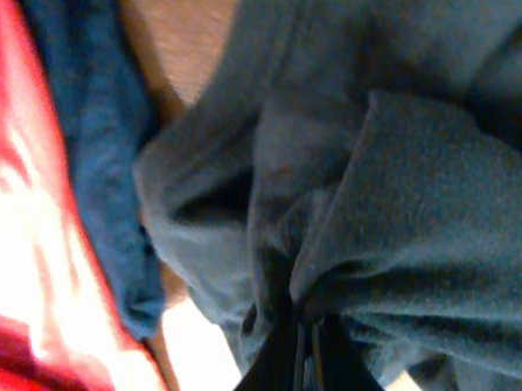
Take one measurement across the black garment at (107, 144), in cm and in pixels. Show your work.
Physical size: about 3.7 cm
Opposite edges: (68, 156), (154, 130)
Apparent size = sqrt((154 - 68)^2 + (156 - 130)^2) = 90 px
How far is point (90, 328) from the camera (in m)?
0.187
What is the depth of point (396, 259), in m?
0.108
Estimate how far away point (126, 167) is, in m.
0.144
